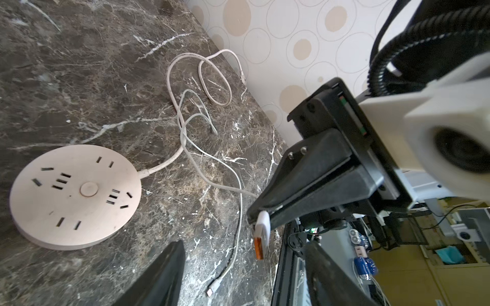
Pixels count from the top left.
> left/right distance from the fingertips to the round pink power strip seen at (74, 195)
A rough figure will do.
17 cm left.
> Along the line the hand is pointing, how far ahead of the fingertips does the round pink power strip seen at (74, 195) lie? A rough figure will do.
7 cm.
